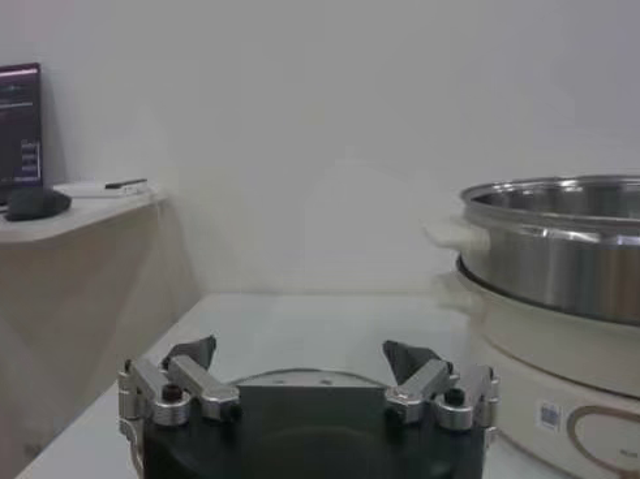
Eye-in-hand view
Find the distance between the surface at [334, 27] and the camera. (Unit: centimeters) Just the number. 70.3
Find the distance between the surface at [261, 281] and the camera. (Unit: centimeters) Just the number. 81.7
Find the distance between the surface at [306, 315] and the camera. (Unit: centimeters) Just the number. 70.7
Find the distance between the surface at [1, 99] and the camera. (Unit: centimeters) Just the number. 78.5
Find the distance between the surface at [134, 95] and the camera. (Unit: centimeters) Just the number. 77.2
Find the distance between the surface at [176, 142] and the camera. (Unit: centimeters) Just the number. 78.1
